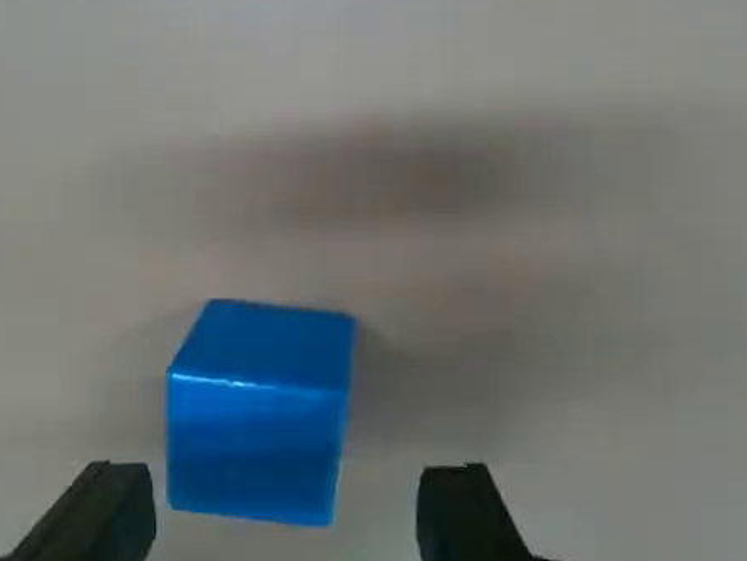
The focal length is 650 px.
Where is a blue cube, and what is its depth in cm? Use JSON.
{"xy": [262, 372], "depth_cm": 17.4}
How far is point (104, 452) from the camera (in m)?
0.244
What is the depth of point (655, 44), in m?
0.177
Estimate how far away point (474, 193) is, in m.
0.197
